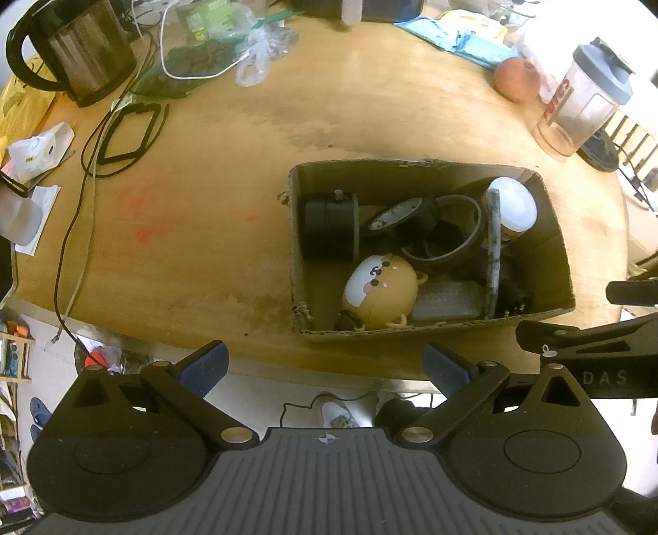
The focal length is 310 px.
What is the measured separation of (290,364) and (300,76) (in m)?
0.376

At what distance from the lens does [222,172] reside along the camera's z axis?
319mm

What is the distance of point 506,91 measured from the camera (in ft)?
1.151

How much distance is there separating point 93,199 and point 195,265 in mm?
204

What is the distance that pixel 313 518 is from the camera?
0.126 feet

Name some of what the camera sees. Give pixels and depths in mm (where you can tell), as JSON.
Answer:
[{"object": "black cylinder", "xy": [329, 226], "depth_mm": 233}, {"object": "kettle", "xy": [82, 54]}]

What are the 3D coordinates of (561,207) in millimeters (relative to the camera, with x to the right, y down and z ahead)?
(310, -88, 309)

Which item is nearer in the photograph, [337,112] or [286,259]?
[286,259]

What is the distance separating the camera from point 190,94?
1.194 ft

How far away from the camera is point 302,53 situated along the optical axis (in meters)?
0.389

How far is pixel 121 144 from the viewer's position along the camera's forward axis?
34.1cm

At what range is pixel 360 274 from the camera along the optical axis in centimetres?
23.5

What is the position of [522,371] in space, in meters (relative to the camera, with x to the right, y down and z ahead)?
(0.198, 0.099, 0.254)

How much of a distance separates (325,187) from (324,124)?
0.448 ft

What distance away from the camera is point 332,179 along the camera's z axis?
0.809ft

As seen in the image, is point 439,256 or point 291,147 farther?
point 291,147

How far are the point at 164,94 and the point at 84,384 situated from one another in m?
0.450

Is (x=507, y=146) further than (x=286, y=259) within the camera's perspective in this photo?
Yes
